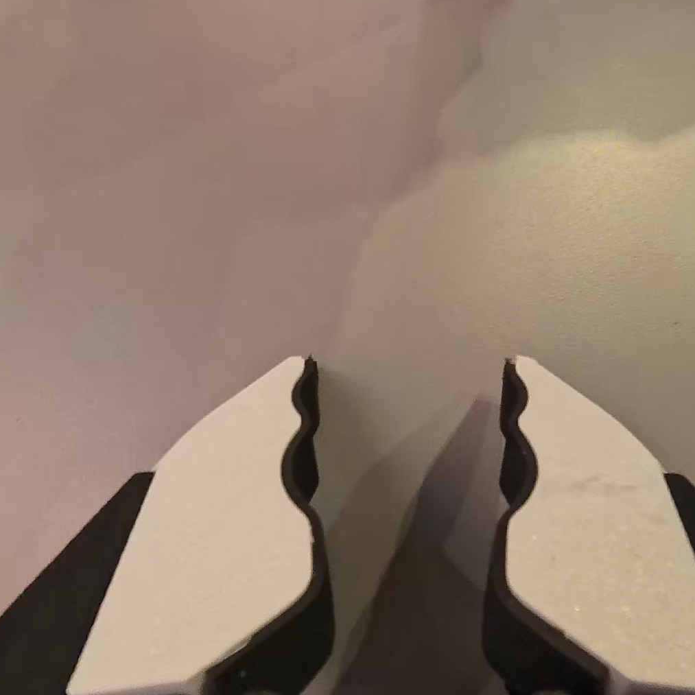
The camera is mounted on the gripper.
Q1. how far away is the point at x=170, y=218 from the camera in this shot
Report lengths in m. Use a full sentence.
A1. The point at x=170, y=218 sits 0.162 meters from the camera.

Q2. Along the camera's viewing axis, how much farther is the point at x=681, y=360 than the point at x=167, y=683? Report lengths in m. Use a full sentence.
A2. Taking the point at x=167, y=683 as the reference, the point at x=681, y=360 is farther away by 0.088 meters.

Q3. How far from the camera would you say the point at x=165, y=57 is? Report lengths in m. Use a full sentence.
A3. The photo places the point at x=165, y=57 at a depth of 0.177 meters.

